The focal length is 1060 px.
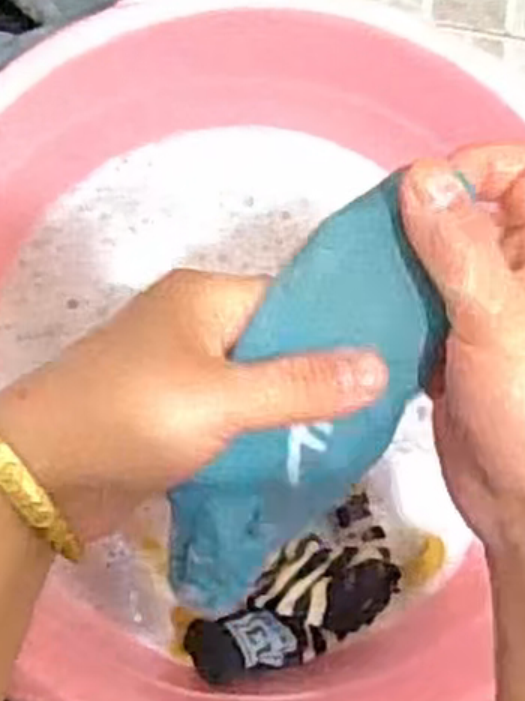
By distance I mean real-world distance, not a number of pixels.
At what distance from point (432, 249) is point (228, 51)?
264 mm

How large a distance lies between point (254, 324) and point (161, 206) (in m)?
0.241

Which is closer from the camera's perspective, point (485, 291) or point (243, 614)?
point (485, 291)

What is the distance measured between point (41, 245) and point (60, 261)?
1.3cm

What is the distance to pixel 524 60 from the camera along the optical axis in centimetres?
61.4

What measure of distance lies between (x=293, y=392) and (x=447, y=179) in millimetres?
77

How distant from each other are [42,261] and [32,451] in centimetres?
26.0

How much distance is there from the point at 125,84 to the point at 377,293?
10.17 inches

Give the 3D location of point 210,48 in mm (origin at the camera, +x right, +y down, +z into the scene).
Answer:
(-26, -154, 537)

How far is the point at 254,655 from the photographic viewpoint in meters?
0.484

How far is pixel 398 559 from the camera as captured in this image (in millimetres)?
531

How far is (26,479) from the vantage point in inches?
11.55

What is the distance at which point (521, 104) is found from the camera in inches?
23.80

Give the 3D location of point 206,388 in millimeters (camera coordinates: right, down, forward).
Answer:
(-16, 11, 300)

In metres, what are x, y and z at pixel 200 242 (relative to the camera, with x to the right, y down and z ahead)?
(-0.033, -0.057, 0.552)

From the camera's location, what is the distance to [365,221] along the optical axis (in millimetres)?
332

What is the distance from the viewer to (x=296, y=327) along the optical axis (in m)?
0.333

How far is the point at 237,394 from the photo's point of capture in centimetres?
30.4

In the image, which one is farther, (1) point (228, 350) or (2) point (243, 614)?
(2) point (243, 614)

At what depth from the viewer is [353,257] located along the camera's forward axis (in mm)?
333
